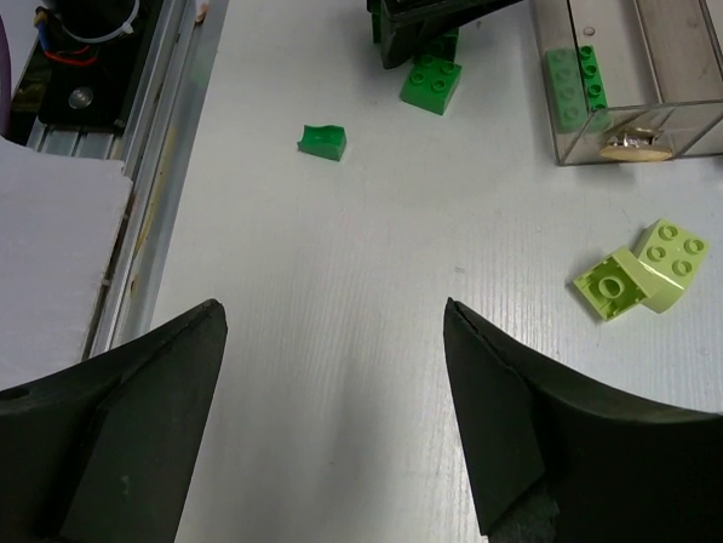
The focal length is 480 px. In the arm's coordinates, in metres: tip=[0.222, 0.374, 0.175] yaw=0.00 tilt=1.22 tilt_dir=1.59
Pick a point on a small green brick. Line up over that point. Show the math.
Small green brick: pixel (432, 79)
Spot straight below the gripper: (359, 369)
Offset right in the image ≈ 0.053 m
Offset up in the image ≈ 0.198 m
Image right, in the arm's axes = (cos(yaw), sin(yaw)) = (cos(0.00), sin(0.00)) = (1.000, 0.000)
Image up, in the arm's axes = (-sin(yaw), cos(yaw)) = (0.000, 1.000)
Move = offset right × image right + offset up × image up = 0.053 × (1.000, 0.000) + 0.198 × (0.000, 1.000) = (0.053, 0.198) m
Target = tip + move = (0.222, 0.374) + (0.053, 0.198) = (0.275, 0.572) m
Length of the move = √(0.053² + 0.198²) = 0.205 m
Already lined up (within 0.02 m)? 0.205 ≥ 0.02, so no
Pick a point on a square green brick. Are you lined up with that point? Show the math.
Square green brick: pixel (618, 283)
Spot straight below the gripper: (359, 369)
Offset right in the image ≈ 0.152 m
Offset up in the image ≈ 0.045 m
Image right, in the arm's axes = (cos(yaw), sin(yaw)) = (cos(0.00), sin(0.00)) = (1.000, 0.000)
Image up, in the arm's axes = (-sin(yaw), cos(yaw)) = (0.000, 1.000)
Move = offset right × image right + offset up × image up = 0.152 × (1.000, 0.000) + 0.045 × (0.000, 1.000) = (0.152, 0.045) m
Target = tip + move = (0.222, 0.374) + (0.152, 0.045) = (0.374, 0.419) m
Length of the move = √(0.152² + 0.045²) = 0.159 m
Lined up (within 0.02 m)? 0.159 ≥ 0.02, so no
